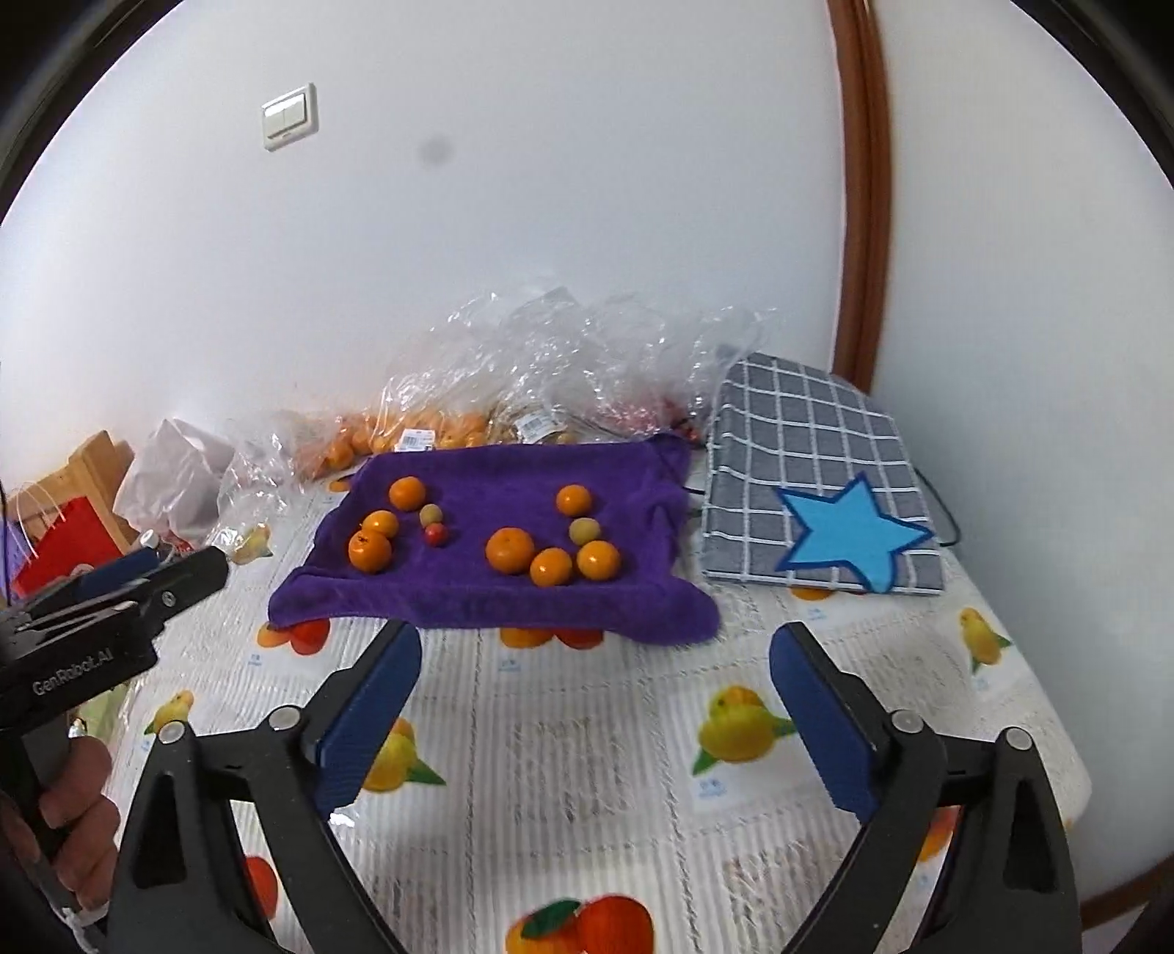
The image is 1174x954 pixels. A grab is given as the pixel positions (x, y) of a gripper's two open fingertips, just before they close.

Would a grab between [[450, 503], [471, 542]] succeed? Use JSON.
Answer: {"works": false, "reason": "misses"}

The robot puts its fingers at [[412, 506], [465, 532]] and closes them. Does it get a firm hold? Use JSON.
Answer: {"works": false, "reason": "blocked"}

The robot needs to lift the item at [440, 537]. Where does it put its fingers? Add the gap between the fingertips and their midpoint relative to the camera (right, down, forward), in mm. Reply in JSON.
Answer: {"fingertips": [[416, 520], [456, 544]], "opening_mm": 67, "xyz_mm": [-160, 32, 432]}

